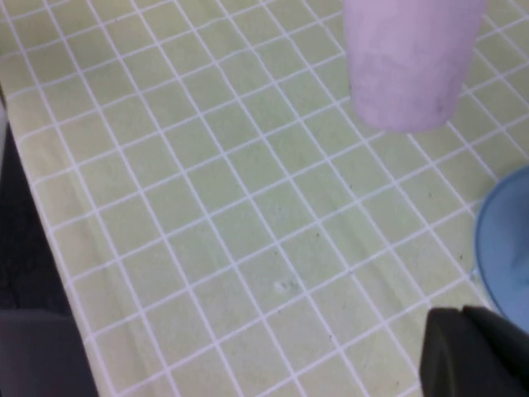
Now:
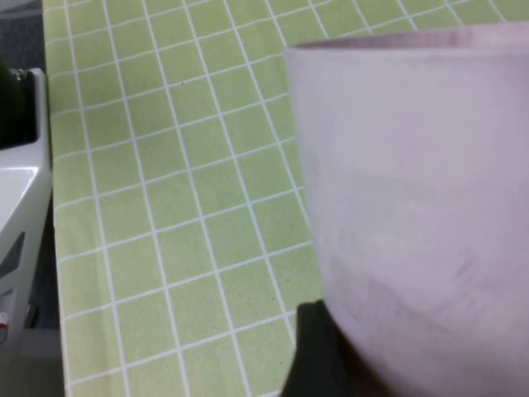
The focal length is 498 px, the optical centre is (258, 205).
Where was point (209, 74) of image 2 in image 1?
[140, 11]
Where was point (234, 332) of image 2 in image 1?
[208, 215]
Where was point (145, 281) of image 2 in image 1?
[120, 188]
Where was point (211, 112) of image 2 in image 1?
[148, 41]
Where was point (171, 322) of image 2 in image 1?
[152, 216]
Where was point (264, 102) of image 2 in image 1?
[196, 29]
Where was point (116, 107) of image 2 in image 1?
[57, 47]
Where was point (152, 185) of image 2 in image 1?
[108, 109]
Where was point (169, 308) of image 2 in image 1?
[147, 206]
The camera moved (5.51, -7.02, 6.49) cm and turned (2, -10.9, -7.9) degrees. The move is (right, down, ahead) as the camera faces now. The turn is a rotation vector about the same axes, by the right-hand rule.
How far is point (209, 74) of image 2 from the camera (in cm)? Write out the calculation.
In image 1: (140, 11)
Lens distortion: small
Corrected for the turn = (140, 11) rotated by (-2, 10.9, 7.9) degrees = (263, 27)
Shift in x = 263 − 209 = 54 px
Pixels from centre = 263 − 258 = 5 px
Depth = (focal length × move right − pixels from centre × move ahead) ÷ shift = (498 × 5.51 − 5 × 6.49) ÷ 54 = (2743.98 − 32.45) ÷ 54 = 2711.53 ÷ 54 = 50.2 cm
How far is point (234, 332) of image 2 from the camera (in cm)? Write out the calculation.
In image 1: (208, 215)
Lens distortion: small
Corrected for the turn = (208, 215) rotated by (-2, 10.9, 7.9) degrees = (301, 232)
Shift in y = 232 − 332 = -100 px
Pixels from centre = 232 − 205 = 27 px
Depth = (focal length × move down − pixels from centre × move ahead) ÷ shift = (498 × (-7.02) − 27 × 6.49) ÷ (-100) = (-3495.96 − 175.23) ÷ (-100) = -3671.19 ÷ (-100) = 36.7 cm
